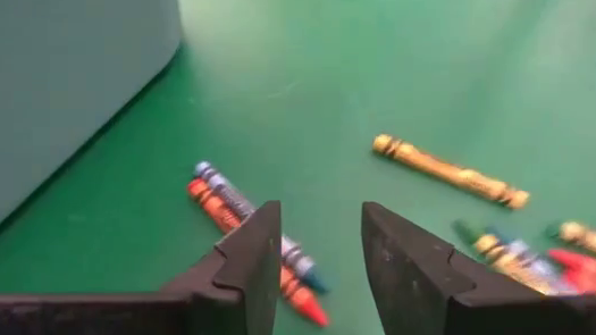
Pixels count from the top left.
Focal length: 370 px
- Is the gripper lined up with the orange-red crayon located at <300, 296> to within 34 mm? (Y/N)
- N
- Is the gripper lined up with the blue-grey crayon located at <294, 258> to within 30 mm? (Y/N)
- N
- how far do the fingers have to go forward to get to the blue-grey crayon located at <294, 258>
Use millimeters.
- About 46 mm
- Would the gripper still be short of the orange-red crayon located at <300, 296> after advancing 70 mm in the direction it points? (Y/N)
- N
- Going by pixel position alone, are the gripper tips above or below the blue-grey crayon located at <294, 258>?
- Above
